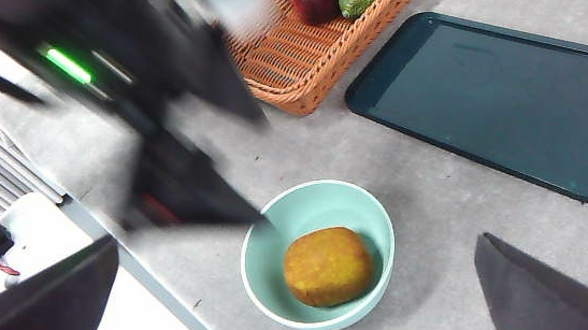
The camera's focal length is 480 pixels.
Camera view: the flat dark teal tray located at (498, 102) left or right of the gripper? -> right
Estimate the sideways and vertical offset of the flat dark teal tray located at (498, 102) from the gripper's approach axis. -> right 190 millimetres and down 67 millimetres
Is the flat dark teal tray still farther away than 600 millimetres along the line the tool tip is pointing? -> no
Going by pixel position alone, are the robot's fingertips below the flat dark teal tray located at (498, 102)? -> yes
